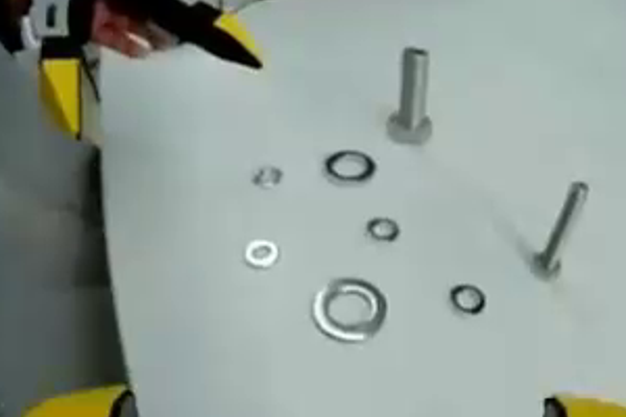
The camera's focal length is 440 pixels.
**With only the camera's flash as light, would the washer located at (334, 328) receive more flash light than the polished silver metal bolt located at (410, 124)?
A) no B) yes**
B)

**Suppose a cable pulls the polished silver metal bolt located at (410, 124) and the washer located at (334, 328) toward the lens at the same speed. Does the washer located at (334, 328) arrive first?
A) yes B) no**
A)

